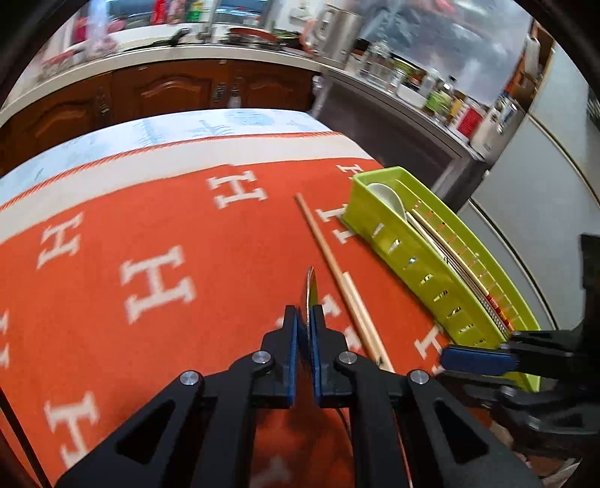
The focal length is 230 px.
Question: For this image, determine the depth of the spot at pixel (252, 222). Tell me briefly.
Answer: It's 18.4 cm away.

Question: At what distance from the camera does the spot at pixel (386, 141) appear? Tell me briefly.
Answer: Roughly 63.5 cm from the viewpoint.

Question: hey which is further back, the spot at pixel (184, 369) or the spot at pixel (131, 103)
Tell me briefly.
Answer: The spot at pixel (131, 103) is the farther one.

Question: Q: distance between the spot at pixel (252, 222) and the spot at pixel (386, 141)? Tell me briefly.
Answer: Straight line: 64.5 cm.

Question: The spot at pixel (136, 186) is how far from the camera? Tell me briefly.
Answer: Roughly 16.9 cm.

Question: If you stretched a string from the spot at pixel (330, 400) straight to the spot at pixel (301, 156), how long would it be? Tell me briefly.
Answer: Straight line: 27.7 cm.

